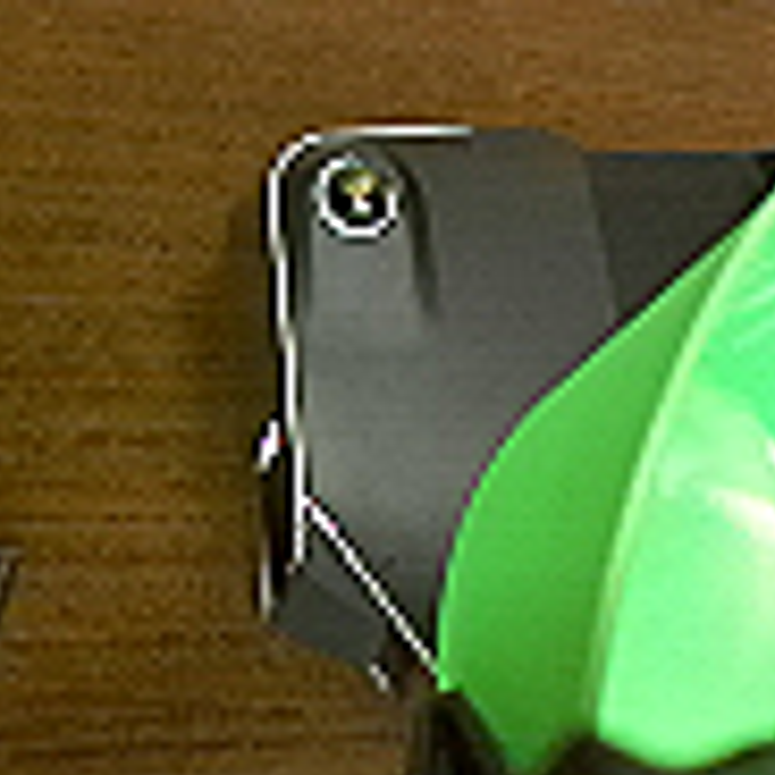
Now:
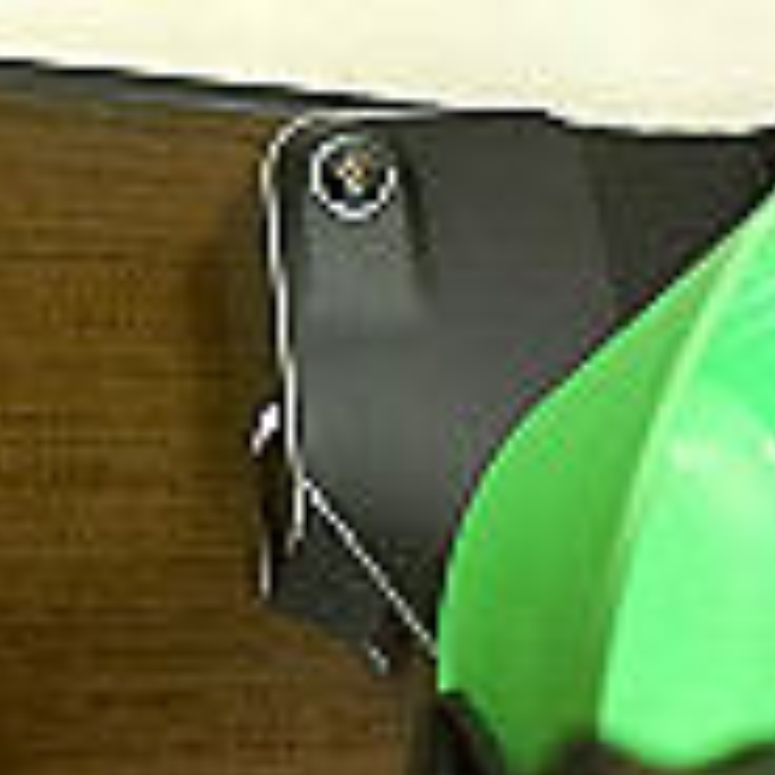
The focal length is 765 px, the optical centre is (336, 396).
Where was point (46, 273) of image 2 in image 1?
[51, 284]
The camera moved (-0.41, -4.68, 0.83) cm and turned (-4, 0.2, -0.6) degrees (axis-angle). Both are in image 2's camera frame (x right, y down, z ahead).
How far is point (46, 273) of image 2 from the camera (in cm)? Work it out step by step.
In image 1: (51, 284)
Lens distortion: small
With the camera's turn undone = (51, 284) rotated by (4, -0.2, 0.6) degrees = (46, 226)
Shift in y = 226 - 273 = -47 px
Pixels from centre = 226 - 396 = -170 px
Depth = (focal length · move down - pixels from centre · move ahead) / shift = (765 · (-4.68) - (-170) · 0.83) / (-47) = (-3580.2 - (-141.1)) / (-47) = -3439.1 / (-47) = 73.2 cm
